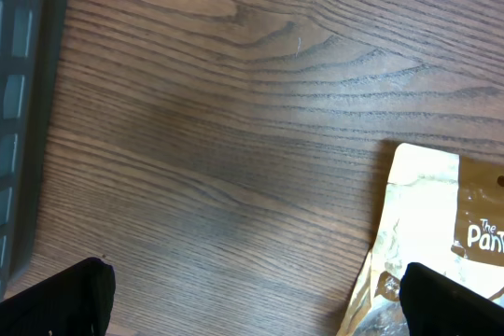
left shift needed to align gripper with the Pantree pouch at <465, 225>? no
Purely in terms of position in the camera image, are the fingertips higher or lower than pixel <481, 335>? higher
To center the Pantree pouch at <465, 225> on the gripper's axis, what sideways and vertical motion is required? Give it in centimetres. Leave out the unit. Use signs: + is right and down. 13.6, 4.6
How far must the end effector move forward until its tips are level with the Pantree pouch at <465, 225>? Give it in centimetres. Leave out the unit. 8.7
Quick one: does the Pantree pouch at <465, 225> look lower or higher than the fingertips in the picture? higher
